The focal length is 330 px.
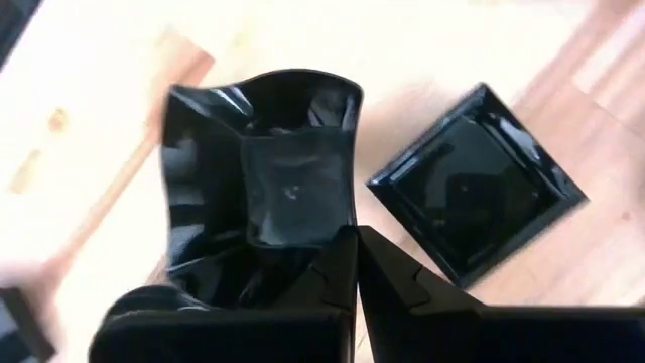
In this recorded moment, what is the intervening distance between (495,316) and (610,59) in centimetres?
15.9

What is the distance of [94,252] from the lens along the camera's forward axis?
176 mm

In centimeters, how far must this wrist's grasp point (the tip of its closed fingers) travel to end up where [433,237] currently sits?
5.1

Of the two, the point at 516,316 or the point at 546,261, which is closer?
the point at 516,316

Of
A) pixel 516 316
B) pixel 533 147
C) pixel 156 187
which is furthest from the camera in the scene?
pixel 156 187

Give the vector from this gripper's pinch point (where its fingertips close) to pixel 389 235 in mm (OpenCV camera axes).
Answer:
(19, 7, 47)

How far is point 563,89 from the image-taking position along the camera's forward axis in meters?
0.140

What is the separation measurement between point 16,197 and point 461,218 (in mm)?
235

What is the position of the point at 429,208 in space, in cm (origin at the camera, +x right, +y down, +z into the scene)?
(4.5, 1.1, 14.3)

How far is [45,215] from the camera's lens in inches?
7.01

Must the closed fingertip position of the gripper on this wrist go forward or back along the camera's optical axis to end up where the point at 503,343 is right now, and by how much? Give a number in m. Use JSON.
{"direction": "back", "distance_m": 0.074}

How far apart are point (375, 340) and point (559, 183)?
4.15 inches

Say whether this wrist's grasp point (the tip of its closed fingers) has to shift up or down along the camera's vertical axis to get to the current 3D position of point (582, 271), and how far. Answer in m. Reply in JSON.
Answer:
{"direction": "down", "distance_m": 0.022}

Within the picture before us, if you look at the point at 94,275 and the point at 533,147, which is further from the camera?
the point at 94,275

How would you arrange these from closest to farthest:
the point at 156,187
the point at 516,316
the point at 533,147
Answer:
the point at 516,316
the point at 533,147
the point at 156,187

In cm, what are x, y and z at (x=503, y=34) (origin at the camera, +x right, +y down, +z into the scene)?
(7.7, -6.5, 14.2)

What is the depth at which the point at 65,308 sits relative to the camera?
0.182 m

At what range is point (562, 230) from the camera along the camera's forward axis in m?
0.145

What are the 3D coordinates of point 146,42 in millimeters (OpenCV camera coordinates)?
(-92, -70, 162)

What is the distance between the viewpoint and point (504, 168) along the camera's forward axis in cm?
13.7

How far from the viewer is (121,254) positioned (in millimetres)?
174

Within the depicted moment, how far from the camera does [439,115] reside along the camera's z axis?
0.484 ft

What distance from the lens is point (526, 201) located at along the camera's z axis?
5.41 inches

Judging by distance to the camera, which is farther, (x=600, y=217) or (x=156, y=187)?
(x=156, y=187)

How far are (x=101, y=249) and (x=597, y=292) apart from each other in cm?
24.7

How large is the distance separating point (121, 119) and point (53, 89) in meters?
0.042

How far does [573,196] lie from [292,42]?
139mm
